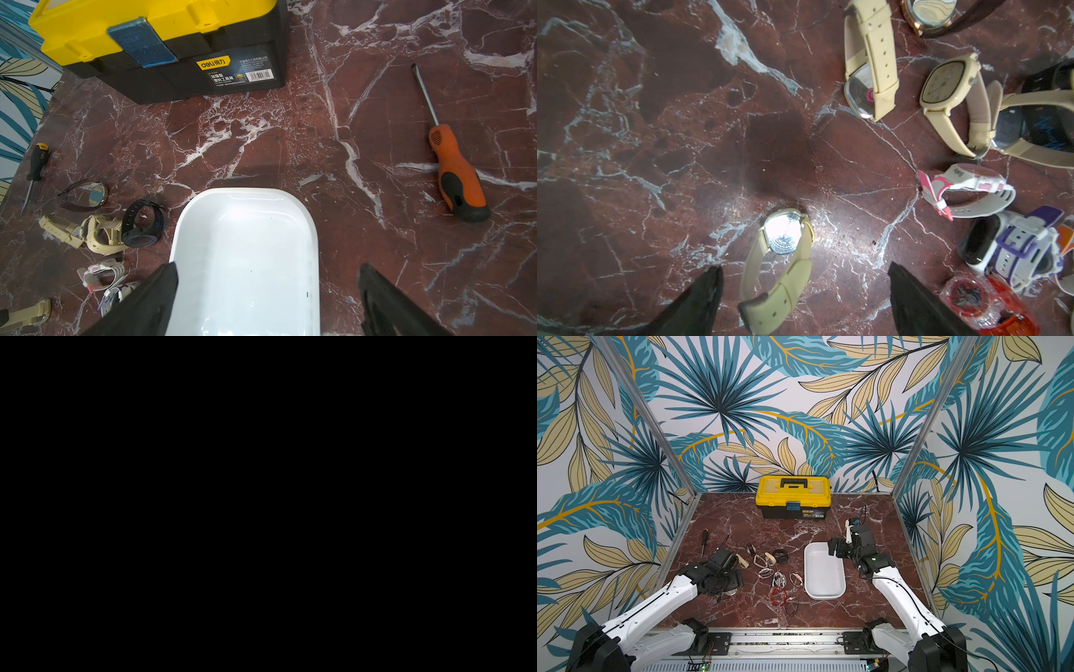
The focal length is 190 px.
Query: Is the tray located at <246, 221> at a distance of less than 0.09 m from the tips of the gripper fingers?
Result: No
